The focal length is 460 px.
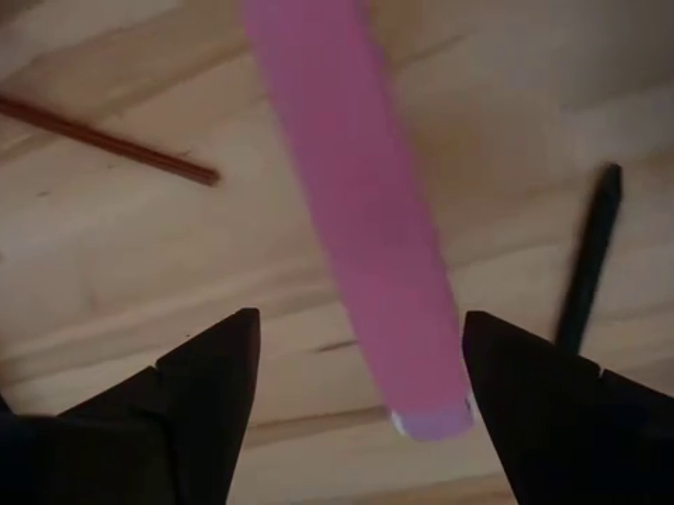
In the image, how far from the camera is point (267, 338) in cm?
22.3

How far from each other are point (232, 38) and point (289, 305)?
0.12m

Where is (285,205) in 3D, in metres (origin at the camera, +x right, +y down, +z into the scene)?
(-0.022, -0.020, 0.198)

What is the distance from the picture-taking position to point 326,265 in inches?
8.06

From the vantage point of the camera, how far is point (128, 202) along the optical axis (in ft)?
0.68

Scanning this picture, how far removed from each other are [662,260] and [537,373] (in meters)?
0.14

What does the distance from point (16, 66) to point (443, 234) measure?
0.653 feet

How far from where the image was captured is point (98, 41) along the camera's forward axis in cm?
18.6

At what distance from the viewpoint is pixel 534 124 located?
0.570 ft

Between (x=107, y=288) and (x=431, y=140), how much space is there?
0.564ft

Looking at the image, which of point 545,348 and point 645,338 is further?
point 645,338

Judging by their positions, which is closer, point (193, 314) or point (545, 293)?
point (545, 293)

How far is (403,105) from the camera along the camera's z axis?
178 mm

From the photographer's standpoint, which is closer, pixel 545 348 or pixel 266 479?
pixel 545 348

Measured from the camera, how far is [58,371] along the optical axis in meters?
0.25

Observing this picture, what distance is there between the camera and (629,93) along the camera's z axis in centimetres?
16.6

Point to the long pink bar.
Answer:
[361,211]

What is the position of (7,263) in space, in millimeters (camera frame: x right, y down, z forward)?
(-172, 5, 231)
